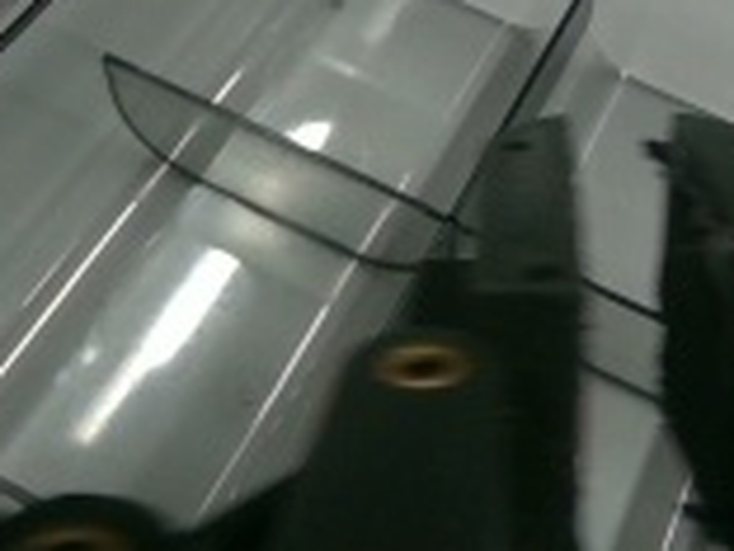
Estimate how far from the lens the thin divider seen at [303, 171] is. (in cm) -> 16.4
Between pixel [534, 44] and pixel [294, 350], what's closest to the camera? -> pixel [294, 350]
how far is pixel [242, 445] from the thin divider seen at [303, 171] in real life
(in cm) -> 4.2
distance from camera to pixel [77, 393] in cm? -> 16.2
